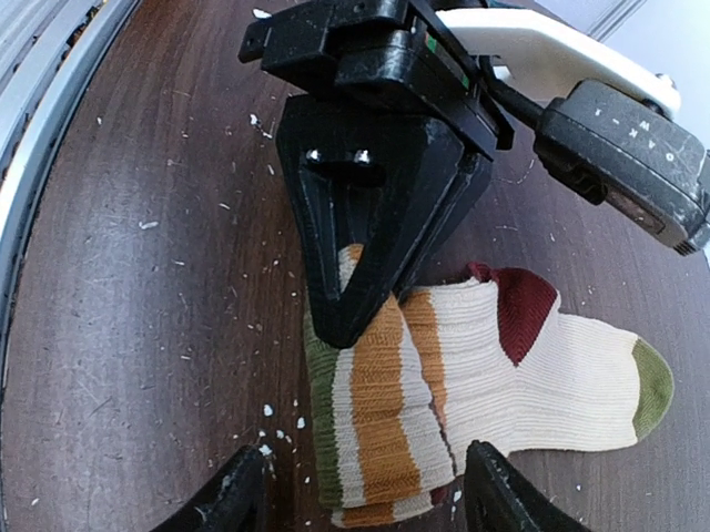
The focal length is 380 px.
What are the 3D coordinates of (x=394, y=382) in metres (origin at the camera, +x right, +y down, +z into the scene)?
(0.011, 0.038, 0.114)

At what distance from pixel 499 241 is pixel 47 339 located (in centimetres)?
22.5

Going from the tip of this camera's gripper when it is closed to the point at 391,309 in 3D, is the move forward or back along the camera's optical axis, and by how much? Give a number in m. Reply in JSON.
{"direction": "forward", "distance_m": 0.033}

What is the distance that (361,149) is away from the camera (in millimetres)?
110

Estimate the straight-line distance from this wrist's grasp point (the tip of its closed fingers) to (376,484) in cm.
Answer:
1.5

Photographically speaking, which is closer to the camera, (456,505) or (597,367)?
(456,505)

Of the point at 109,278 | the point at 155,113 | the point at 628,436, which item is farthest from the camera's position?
the point at 628,436

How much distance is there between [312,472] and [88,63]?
231 mm

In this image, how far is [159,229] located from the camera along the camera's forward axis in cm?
13.7

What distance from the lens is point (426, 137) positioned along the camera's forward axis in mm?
96

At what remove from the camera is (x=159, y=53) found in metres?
0.17

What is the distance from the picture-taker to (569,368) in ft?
0.59

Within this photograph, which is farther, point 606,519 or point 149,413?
point 606,519

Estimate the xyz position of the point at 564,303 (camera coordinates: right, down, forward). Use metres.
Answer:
(0.127, 0.025, 0.210)

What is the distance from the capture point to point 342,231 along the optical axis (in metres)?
0.14

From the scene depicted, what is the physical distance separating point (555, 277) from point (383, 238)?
0.513ft

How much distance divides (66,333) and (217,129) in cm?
11.4

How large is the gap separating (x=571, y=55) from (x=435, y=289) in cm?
10.0

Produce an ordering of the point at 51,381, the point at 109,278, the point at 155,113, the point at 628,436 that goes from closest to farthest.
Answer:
the point at 51,381 < the point at 109,278 < the point at 155,113 < the point at 628,436

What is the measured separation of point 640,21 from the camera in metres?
0.48

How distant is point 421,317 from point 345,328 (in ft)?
0.11

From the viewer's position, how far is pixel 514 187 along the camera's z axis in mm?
232

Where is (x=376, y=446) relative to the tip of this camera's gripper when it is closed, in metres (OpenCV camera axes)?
(0.003, 0.001, 0.014)

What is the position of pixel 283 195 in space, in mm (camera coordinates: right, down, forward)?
(-34, -30, 164)

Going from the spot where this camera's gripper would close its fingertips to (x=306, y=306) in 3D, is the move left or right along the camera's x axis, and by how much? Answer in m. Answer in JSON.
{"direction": "left", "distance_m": 0.023}

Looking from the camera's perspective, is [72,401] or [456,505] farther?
[456,505]

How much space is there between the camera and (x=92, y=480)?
9.3cm
